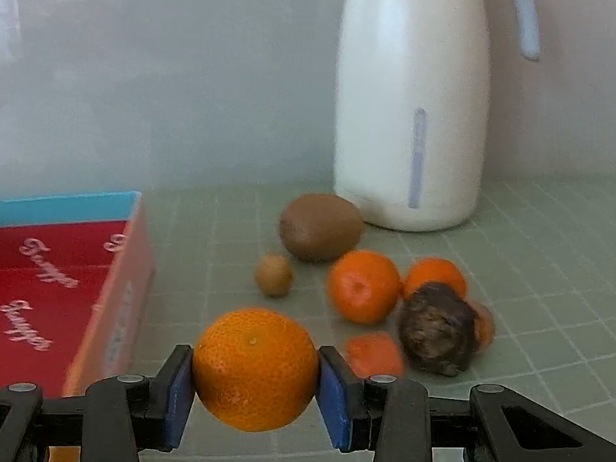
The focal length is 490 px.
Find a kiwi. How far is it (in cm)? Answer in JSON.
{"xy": [320, 226], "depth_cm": 32.8}
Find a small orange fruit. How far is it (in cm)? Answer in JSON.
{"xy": [363, 282], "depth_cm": 26.5}
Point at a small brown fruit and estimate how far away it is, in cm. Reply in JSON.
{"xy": [273, 273], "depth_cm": 29.9}
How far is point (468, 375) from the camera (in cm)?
23.6
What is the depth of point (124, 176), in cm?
49.0
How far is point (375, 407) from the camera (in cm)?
9.9
